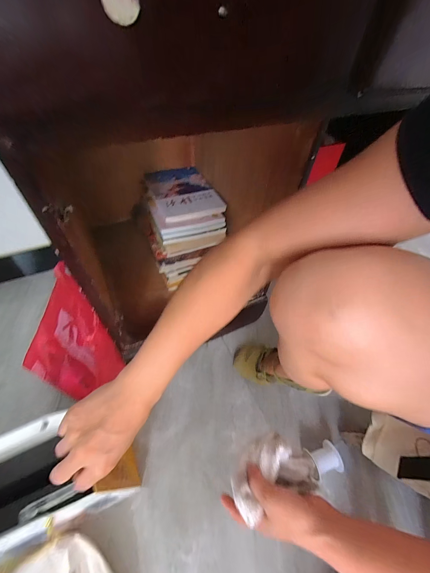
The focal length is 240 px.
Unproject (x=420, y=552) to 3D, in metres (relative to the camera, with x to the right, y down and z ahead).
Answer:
(0.190, 0.246, 0.221)

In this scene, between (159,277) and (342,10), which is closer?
(342,10)

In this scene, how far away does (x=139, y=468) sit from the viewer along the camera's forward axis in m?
0.49

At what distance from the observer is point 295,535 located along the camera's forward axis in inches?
10.09

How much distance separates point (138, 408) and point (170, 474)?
33.4cm

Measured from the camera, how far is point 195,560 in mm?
421

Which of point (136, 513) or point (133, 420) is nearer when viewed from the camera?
point (133, 420)

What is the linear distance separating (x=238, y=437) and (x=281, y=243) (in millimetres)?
482

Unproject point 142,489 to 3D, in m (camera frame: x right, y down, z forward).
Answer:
(-0.142, 0.397, 0.468)

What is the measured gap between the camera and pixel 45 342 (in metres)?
0.57

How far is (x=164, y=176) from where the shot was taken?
698 mm

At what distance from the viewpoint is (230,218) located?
2.090ft

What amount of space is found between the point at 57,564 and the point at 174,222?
2.101ft

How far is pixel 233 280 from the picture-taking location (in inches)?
10.36

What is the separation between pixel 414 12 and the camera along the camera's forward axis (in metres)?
0.26

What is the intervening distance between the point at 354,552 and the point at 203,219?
0.60 metres

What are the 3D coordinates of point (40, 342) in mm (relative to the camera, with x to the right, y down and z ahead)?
(-420, 134, 576)

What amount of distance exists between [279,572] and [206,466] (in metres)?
0.19

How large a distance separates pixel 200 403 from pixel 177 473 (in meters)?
0.14

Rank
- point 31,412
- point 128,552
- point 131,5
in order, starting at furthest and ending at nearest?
point 31,412
point 128,552
point 131,5

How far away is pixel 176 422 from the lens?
540 millimetres

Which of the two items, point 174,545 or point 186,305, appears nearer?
point 186,305

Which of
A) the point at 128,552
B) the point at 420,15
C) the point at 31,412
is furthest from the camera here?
the point at 31,412
